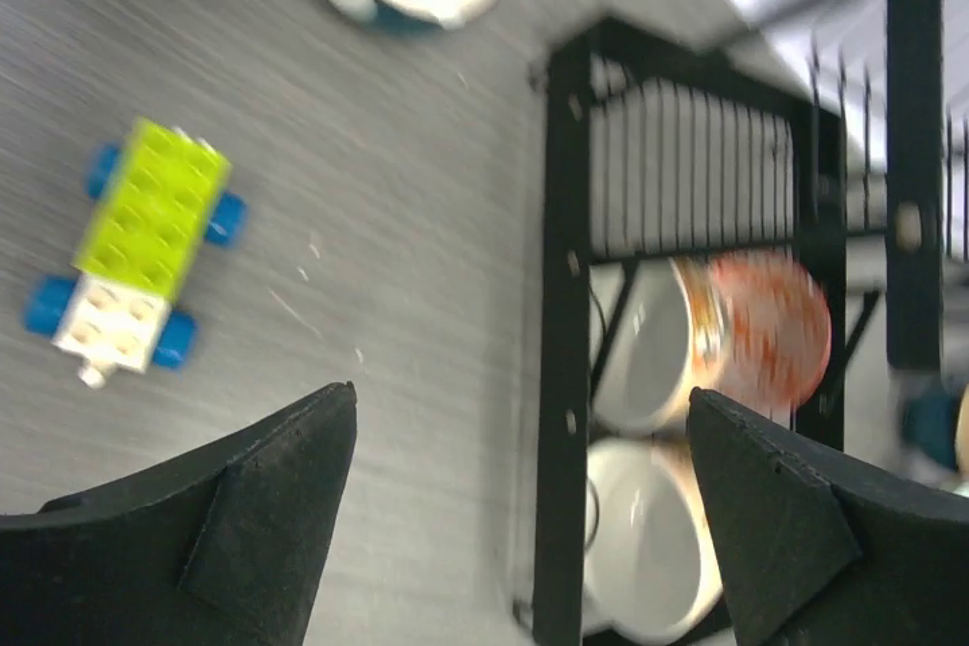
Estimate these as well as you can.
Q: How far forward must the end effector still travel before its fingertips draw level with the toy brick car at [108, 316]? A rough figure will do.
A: 8 centimeters
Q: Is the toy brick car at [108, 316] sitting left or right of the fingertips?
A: left
